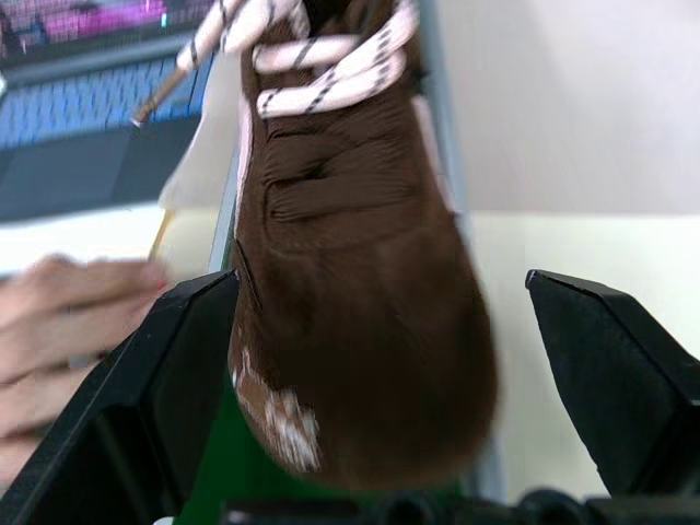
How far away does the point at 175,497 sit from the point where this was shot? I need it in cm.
6.9 centimeters
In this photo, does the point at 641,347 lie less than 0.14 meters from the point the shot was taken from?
Yep
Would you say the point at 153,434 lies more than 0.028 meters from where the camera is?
Yep
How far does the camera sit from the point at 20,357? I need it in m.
0.147 meters
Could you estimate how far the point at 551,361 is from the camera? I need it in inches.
3.8 inches
